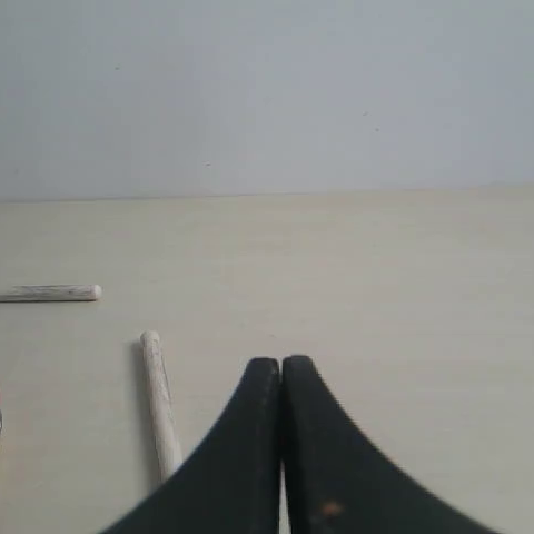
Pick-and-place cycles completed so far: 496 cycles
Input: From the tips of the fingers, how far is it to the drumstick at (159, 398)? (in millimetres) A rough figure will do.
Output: 291 mm in a straight line.
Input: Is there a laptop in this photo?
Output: No, there is no laptop in view.
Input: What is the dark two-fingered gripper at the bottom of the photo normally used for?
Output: Grasping and holding objects
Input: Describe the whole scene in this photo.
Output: Two pale, rounded-end sticks lie on the left side of a light wood-toned surface, one pointing sideways and partly cut off by the edge of the frame. A dark gripper reaches in from the bottom and covers part of the other stick. A plain pale wall fills the background.
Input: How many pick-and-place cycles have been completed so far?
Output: So far, 496 cycles have been completed.
